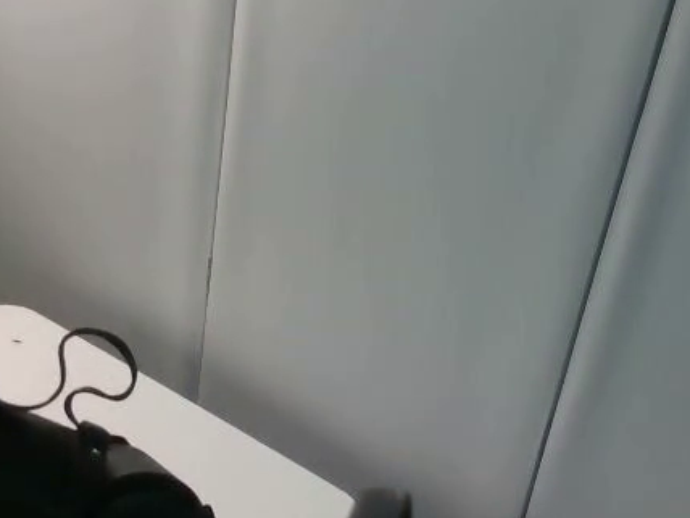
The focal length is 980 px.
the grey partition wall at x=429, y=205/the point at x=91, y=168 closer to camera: grey partition wall at x=429, y=205
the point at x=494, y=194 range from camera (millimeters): 753
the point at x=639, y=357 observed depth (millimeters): 711
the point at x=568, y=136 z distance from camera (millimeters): 700
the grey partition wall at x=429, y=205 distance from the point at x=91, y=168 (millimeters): 433
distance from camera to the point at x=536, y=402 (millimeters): 783
